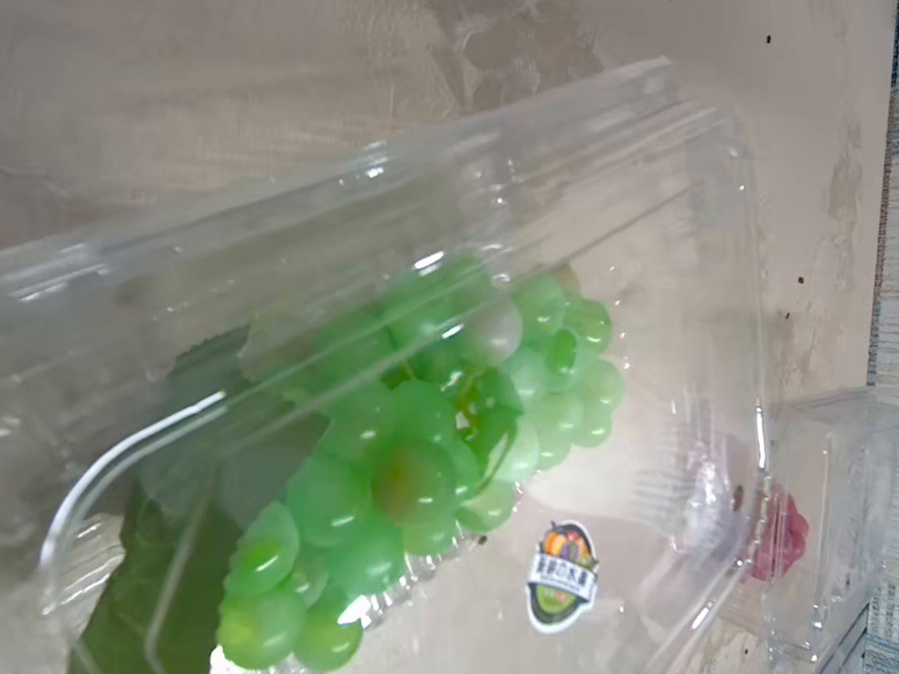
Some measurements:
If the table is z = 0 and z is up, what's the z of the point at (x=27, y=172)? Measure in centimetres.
0.0 cm
